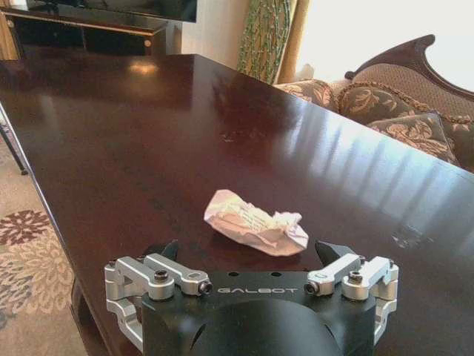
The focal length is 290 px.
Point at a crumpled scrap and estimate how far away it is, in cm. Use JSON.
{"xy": [255, 222], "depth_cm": 21.8}
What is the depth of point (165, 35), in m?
2.38
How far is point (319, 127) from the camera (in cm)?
46.0
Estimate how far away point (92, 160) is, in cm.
29.8
